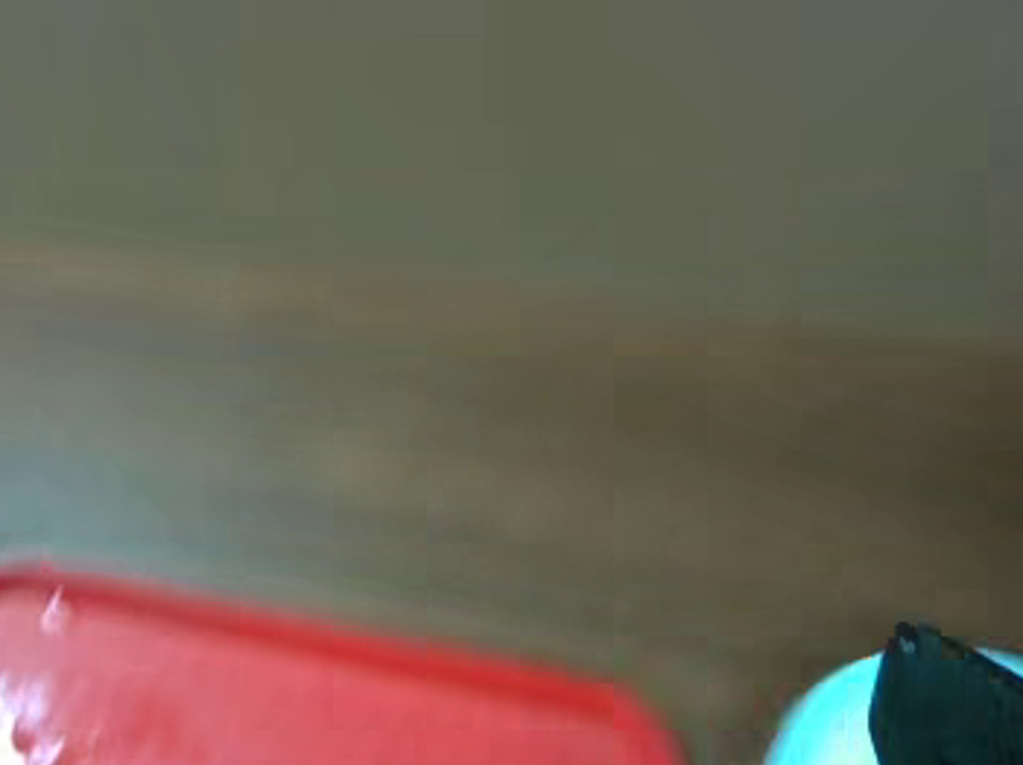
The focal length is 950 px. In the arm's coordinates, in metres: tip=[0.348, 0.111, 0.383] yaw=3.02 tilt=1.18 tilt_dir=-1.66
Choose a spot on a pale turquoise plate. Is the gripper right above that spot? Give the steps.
Pale turquoise plate: at (822, 760)
Where the gripper would land: below the image
Gap right in the image ≈ 0.158 m
Gap up in the image ≈ 0.104 m
Image right, in the arm's axes = (cos(yaw), sin(yaw)) = (cos(3.02), sin(3.02)) = (-0.993, 0.121)
Image up, in the arm's axes = (-sin(yaw), cos(yaw)) = (-0.121, -0.993)
Move = gap right × image right + gap up × image up = 0.158 × (-0.993, 0.121) + 0.104 × (-0.121, -0.993) = (-0.169, -0.084) m
Target = tip + move = (0.348, 0.111) + (-0.169, -0.084) = (0.179, 0.027) m
Length of the move = √((-0.169)² + (-0.084)²) = 0.189 m
Lined up (within 0.02 m)? 0.189 ≥ 0.02, so no
